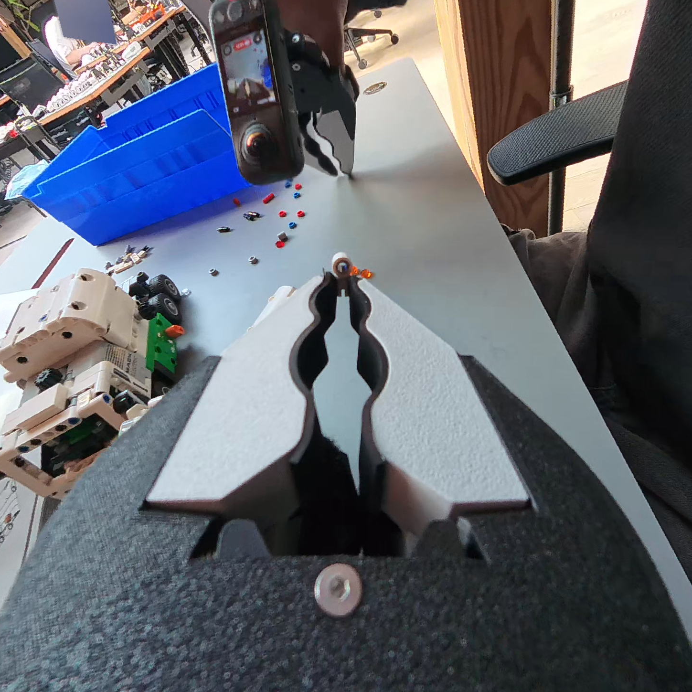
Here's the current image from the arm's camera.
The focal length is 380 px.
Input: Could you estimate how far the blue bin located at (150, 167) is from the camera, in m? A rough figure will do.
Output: Approximately 0.45 m.
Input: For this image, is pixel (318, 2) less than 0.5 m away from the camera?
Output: Yep.
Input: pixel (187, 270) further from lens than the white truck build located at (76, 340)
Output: Yep.
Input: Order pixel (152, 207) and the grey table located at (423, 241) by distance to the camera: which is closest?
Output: The grey table located at (423, 241).
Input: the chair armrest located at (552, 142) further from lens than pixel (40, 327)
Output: Yep.
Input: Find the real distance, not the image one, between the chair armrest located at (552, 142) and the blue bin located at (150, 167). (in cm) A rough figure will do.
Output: Approximately 45 cm.
